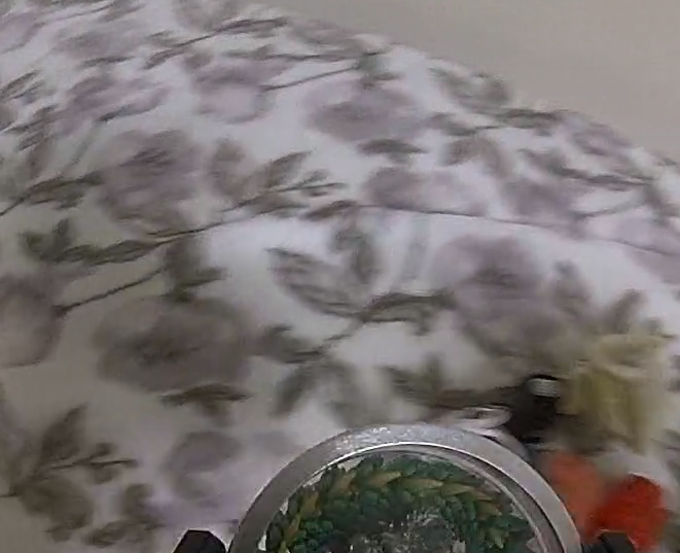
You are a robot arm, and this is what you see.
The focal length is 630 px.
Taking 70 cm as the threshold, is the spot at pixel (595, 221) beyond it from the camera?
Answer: nope
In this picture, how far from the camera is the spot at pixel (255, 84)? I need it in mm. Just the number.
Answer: 408
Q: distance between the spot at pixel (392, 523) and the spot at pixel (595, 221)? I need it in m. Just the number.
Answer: 0.31
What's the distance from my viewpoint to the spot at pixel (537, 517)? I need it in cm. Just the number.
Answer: 11
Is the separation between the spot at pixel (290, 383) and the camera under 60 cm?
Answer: yep
